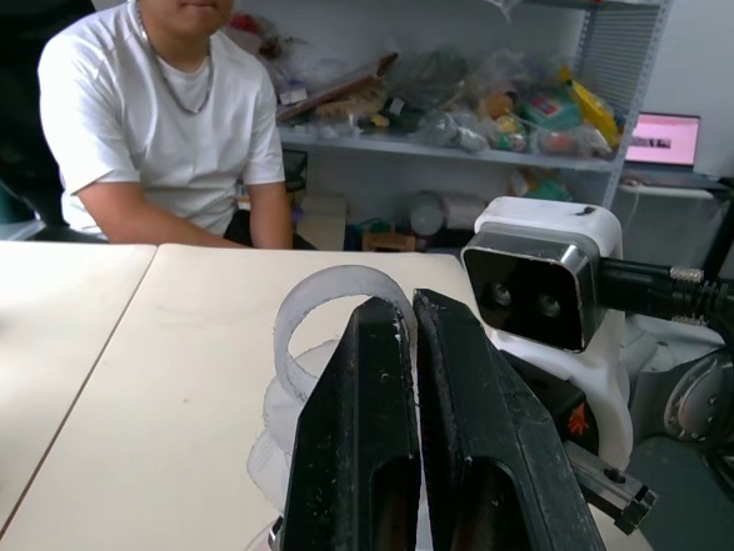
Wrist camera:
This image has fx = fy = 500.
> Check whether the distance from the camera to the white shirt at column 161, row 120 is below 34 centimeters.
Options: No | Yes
No
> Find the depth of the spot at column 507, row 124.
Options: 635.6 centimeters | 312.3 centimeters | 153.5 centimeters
153.5 centimeters
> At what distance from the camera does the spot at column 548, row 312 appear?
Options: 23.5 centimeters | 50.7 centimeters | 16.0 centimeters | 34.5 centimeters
16.0 centimeters
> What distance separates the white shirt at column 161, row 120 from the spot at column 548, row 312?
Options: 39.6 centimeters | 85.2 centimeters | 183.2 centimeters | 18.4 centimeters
85.2 centimeters
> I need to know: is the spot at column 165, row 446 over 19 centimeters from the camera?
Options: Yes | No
Yes
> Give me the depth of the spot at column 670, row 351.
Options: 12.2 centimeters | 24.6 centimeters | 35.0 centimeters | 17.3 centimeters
24.6 centimeters
